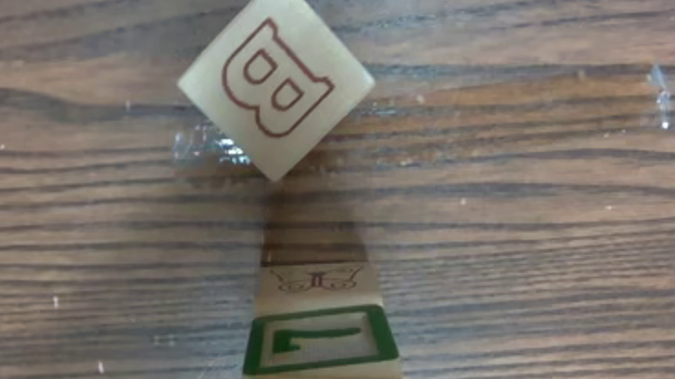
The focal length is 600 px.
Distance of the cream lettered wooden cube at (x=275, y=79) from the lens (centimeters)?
12.1 cm
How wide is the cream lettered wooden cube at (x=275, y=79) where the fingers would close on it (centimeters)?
2.9 cm
